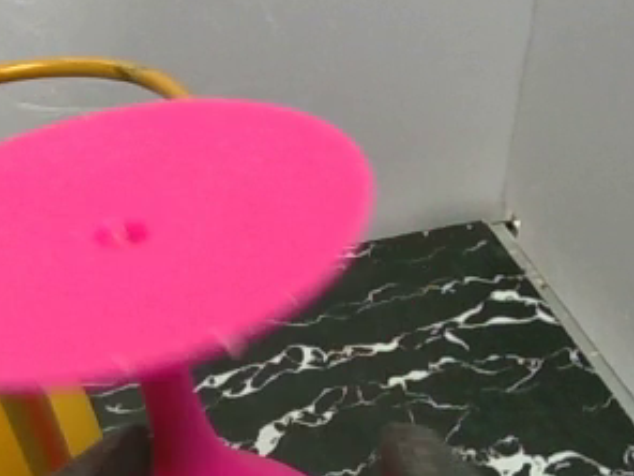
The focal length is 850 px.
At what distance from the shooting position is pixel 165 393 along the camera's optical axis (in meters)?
0.133

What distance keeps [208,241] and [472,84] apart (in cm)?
57.6

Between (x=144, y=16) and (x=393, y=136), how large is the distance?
0.213 meters

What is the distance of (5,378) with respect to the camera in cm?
10.2

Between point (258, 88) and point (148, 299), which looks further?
point (258, 88)

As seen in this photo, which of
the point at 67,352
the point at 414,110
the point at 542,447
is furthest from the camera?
the point at 414,110

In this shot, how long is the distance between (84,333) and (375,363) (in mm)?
479

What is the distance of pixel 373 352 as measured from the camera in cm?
58.3

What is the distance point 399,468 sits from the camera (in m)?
0.118

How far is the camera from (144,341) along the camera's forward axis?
0.344 feet

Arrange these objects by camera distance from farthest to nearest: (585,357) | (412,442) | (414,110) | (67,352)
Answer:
(414,110) > (585,357) > (412,442) > (67,352)

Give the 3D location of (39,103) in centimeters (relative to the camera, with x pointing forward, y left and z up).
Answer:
(57.7, 18.6, 8.9)

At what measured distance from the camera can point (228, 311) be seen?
10.7 centimetres

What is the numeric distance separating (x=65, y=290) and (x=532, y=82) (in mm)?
599

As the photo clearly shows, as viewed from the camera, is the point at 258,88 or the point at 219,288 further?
the point at 258,88

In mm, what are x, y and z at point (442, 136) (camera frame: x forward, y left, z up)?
(687, -99, 79)

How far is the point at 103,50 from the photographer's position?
0.569 meters

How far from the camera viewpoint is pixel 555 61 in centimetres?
62.9

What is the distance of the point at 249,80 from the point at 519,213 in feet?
0.825

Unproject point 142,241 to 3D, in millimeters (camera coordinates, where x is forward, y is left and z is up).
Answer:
(121, 25, -1)

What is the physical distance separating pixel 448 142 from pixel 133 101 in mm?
252

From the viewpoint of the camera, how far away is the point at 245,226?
4.78 inches
